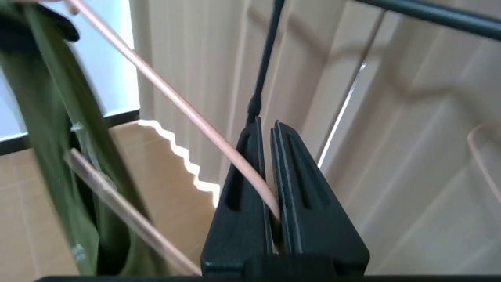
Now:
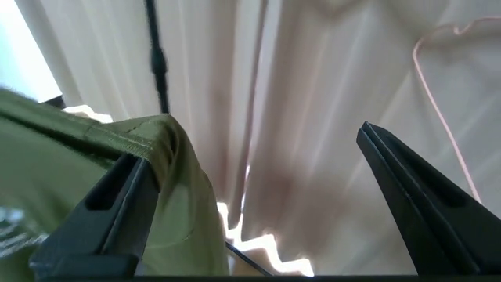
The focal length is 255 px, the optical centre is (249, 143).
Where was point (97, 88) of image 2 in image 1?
[174, 110]
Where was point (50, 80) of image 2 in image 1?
[133, 95]
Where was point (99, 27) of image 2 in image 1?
[196, 65]
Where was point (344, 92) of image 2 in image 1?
[410, 163]
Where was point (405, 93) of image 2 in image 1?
[469, 176]
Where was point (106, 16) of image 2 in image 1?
[206, 58]
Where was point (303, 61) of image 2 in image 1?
[375, 129]
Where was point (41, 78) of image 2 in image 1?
[127, 92]
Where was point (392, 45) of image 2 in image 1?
[462, 134]
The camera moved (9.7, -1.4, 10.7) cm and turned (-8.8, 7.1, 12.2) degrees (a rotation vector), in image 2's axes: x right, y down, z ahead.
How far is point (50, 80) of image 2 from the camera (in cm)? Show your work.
Match in image 1: (133, 95)
Lens distortion: too large to triangulate
Depth by eye ≈ 160.0 cm
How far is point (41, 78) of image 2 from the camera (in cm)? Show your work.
Match in image 1: (127, 92)
Lens distortion: too large to triangulate
Depth by eye ≈ 155.7 cm
